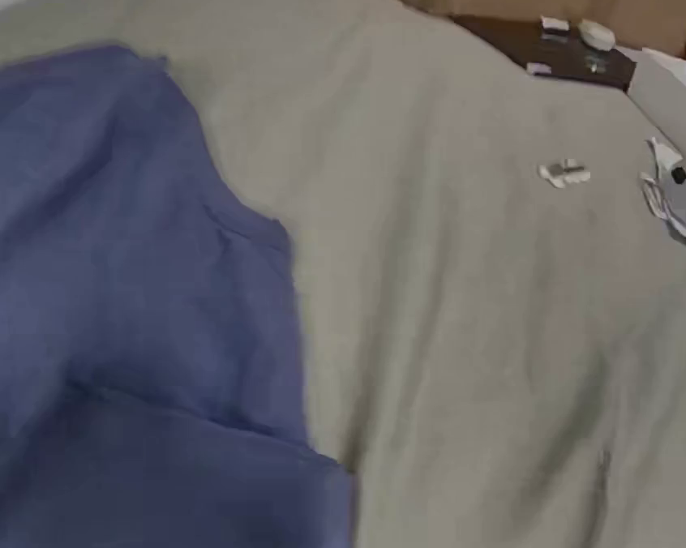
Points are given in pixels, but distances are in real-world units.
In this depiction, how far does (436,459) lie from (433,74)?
325 mm

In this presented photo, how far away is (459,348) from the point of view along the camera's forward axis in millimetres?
218

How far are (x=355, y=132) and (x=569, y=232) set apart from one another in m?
0.152

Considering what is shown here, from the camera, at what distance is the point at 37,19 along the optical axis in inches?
19.50

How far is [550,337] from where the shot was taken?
0.230 meters

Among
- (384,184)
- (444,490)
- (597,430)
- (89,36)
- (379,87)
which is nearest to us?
(444,490)

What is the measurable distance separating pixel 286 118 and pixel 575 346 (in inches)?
8.99

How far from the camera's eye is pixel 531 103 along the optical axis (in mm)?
388

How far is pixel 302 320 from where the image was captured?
21.4cm

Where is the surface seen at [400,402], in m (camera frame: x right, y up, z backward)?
(0.027, -0.054, -0.197)

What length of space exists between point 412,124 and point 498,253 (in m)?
0.122

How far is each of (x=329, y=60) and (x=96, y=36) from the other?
26.2cm

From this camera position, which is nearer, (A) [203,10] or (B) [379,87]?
(B) [379,87]

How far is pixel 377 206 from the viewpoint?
0.270m

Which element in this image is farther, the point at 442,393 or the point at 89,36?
the point at 89,36

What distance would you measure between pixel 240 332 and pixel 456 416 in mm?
102

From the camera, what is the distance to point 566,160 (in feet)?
1.122

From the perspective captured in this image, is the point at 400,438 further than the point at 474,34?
No

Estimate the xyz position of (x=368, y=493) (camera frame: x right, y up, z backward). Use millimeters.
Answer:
(14, -85, -170)

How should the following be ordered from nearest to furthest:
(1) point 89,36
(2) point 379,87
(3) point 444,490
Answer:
(3) point 444,490, (2) point 379,87, (1) point 89,36

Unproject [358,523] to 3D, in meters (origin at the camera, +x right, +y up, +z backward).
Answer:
(0.011, -0.094, -0.162)

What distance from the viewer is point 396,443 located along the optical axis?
0.185 metres

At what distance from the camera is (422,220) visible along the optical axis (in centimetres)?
27.0
